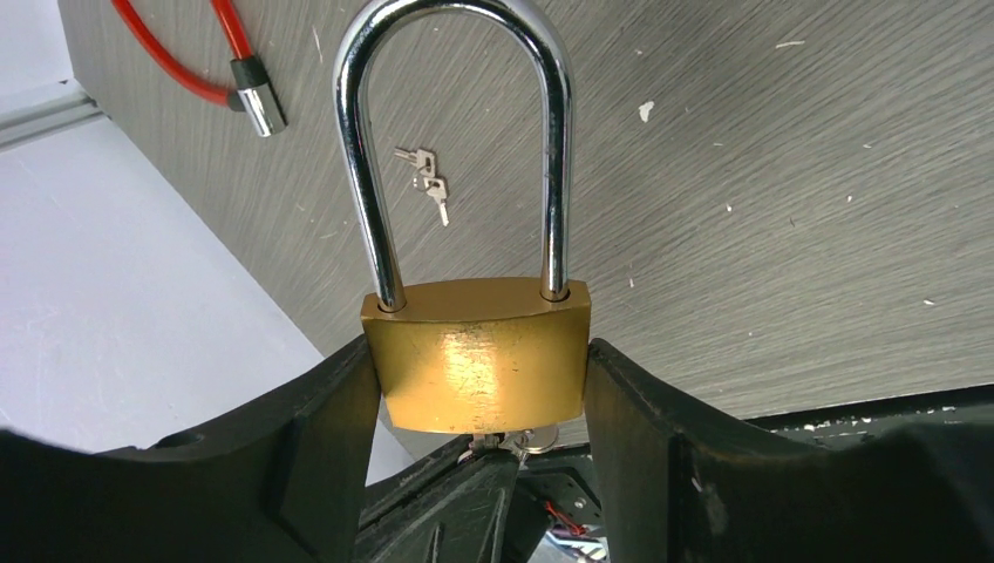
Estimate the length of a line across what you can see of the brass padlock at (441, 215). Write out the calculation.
Physical size ≈ 4.6 cm
Edge pixels: (360, 223), (568, 204)
Size in the image = √((568 - 360)² + (223 - 204)²) = 209 px
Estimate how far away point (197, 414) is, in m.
0.684
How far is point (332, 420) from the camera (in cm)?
10.2
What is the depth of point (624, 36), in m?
0.232
